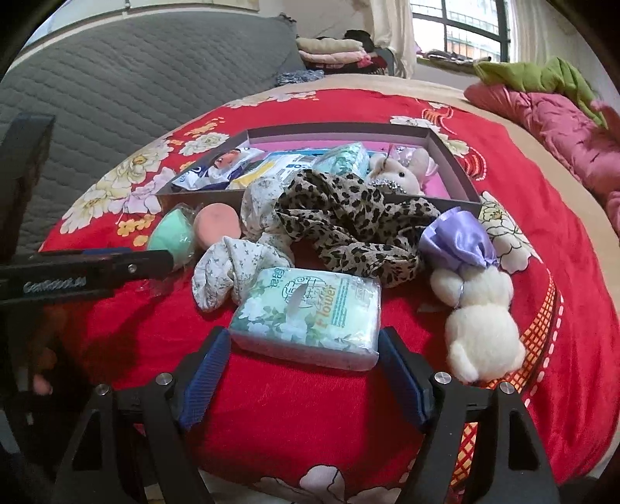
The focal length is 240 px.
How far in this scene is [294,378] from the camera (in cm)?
11.6

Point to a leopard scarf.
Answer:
(348, 220)

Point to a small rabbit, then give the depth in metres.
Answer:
[399,170], 0.163 metres

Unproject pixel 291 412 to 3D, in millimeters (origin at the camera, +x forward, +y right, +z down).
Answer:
(103, -7, 73)

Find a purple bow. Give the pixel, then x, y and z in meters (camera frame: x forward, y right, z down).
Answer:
[460, 240], at (0.108, 0.082, -0.014)

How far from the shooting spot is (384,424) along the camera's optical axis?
9.2 centimetres

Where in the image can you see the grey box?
(337,129)

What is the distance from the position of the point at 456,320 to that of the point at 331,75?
185.2 cm

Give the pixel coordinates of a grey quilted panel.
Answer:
(135, 77)

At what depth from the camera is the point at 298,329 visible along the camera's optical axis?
0.366 feet

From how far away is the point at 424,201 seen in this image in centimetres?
13.9

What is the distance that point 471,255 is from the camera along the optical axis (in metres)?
0.10

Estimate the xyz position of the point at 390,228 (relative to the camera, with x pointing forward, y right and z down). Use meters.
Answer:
(0.145, 0.054, -0.024)

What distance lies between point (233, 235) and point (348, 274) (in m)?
0.09

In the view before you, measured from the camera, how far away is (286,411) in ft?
0.34

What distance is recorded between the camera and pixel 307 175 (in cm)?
14.4

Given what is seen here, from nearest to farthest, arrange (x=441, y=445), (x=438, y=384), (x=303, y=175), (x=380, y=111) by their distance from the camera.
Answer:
(x=441, y=445)
(x=438, y=384)
(x=303, y=175)
(x=380, y=111)

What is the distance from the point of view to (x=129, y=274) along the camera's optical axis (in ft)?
0.38

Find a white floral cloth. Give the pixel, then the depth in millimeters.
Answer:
[232,267], 133 millimeters

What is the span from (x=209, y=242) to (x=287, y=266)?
0.06 metres

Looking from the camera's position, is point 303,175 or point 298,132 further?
point 298,132

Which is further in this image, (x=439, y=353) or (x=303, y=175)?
(x=303, y=175)

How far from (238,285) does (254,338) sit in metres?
0.04
